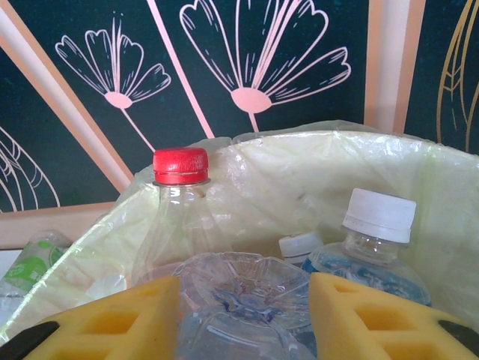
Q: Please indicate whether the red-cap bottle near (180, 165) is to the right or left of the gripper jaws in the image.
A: Left.
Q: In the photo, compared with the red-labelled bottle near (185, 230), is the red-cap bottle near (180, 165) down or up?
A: Up.
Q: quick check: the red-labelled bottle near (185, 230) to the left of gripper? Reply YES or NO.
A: YES.
